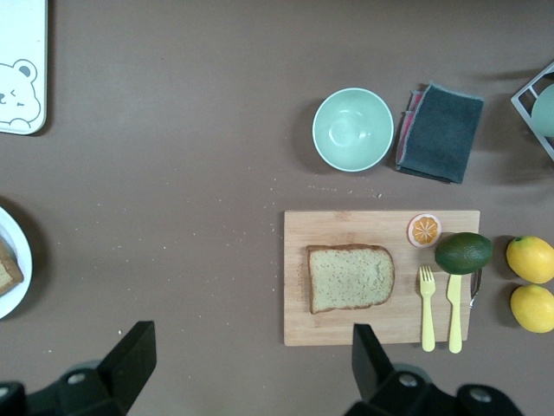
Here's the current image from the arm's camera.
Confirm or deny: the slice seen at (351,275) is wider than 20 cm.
no
